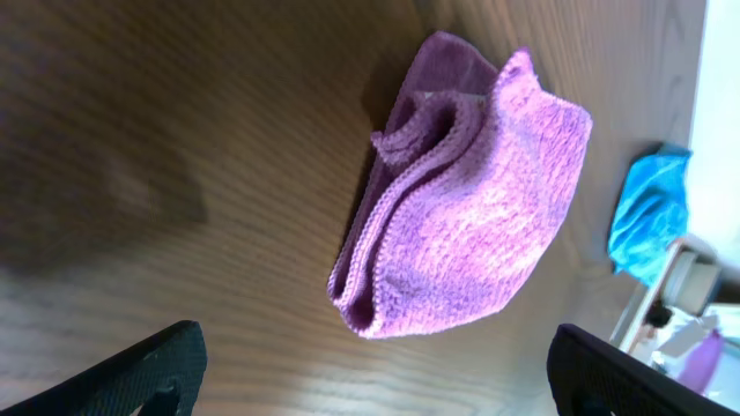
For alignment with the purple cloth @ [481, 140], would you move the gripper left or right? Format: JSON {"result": "right"}
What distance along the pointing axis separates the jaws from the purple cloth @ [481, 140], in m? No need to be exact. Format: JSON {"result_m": 0.05}
